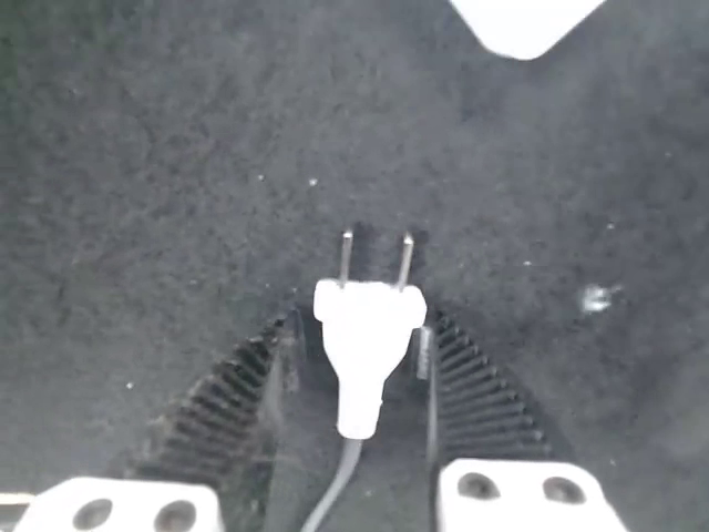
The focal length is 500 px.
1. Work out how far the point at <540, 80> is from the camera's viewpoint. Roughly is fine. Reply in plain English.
Roughly 10 cm from the viewpoint.
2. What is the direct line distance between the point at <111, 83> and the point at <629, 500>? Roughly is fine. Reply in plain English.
They're about 17 cm apart.
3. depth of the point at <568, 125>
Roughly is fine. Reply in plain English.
That's 10 cm.
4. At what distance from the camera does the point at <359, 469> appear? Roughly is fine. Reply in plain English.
14 cm or so.
